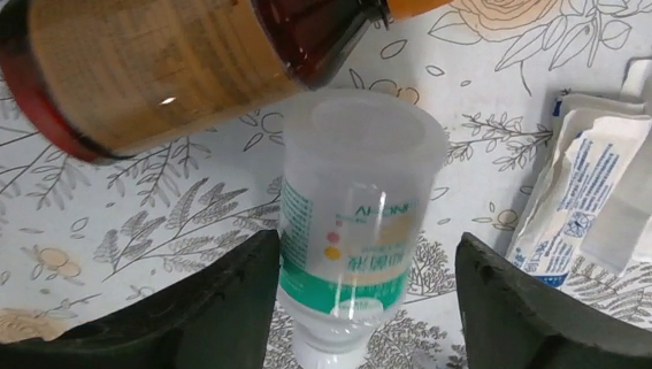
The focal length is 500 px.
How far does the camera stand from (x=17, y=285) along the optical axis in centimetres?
20.9

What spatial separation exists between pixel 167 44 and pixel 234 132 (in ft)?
0.206

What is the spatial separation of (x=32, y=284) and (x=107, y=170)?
7.1 centimetres

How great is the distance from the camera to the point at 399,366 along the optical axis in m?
0.240

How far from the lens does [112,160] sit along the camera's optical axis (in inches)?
5.03

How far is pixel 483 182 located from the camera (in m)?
0.175

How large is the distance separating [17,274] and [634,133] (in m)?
0.233

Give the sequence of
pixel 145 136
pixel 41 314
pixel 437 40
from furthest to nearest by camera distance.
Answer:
pixel 41 314 > pixel 437 40 > pixel 145 136

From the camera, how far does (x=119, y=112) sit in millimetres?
113

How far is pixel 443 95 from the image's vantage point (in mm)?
156

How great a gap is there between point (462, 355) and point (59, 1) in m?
0.215

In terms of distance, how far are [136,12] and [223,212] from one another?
0.094 meters

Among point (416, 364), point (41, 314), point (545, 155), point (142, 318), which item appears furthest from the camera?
point (416, 364)

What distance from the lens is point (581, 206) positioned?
0.167 metres

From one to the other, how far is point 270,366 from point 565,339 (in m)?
0.196

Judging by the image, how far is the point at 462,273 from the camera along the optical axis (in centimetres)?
13.1

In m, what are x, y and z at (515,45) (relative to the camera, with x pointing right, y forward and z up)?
(0.058, 0.145, 0.042)

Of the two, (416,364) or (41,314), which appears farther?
(416,364)

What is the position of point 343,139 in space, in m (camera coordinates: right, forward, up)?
(0.005, 0.125, 0.011)

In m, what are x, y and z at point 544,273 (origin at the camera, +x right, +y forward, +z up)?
(0.086, 0.187, -0.035)

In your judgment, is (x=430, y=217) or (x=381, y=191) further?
(x=430, y=217)

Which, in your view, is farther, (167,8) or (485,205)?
(485,205)

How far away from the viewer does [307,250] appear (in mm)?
137
